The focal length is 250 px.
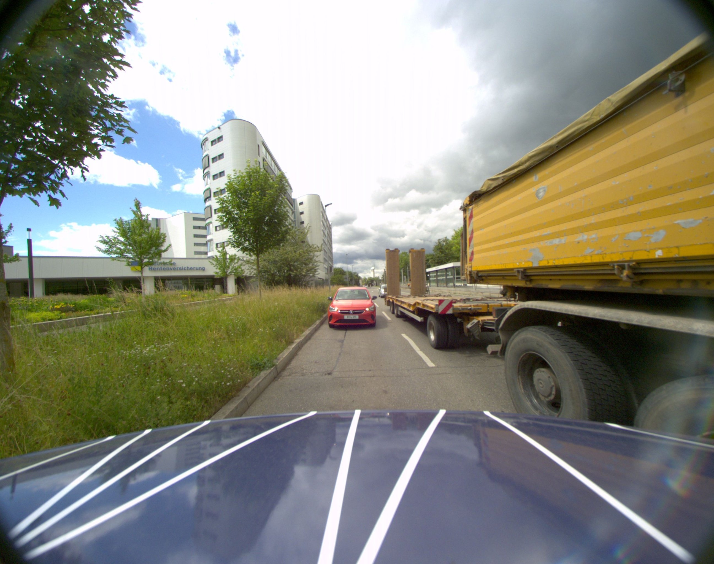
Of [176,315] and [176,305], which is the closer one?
[176,315]

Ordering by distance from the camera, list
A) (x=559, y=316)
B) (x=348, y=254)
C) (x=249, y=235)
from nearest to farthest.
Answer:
(x=559, y=316) < (x=249, y=235) < (x=348, y=254)

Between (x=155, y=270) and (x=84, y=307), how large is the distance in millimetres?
24533

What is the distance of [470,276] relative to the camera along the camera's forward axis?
11.2ft

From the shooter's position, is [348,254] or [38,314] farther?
[348,254]

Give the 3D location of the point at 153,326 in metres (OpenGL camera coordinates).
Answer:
(-4.63, -0.93, -5.67)

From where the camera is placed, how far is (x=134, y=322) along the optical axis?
6.28 m

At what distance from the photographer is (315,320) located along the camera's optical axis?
32.1ft

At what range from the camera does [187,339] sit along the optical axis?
544 cm

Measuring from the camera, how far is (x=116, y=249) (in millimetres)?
14472

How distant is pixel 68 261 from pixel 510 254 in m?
44.1

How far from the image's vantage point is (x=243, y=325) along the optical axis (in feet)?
21.4

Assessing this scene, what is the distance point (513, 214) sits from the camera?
244cm

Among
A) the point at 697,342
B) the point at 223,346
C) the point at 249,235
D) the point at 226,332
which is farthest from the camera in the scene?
the point at 249,235

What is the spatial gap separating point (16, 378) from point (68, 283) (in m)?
52.8

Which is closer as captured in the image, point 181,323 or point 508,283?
point 508,283

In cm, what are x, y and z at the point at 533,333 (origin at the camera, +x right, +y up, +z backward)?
(189, -52, -270)

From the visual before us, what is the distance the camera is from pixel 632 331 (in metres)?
1.82

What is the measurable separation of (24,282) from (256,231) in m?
46.3

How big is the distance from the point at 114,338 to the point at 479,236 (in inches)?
304

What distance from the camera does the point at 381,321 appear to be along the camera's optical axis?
1076 centimetres

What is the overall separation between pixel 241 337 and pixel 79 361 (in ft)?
8.68

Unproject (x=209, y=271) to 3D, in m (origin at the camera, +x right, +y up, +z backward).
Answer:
(-21.64, 1.93, -36.36)
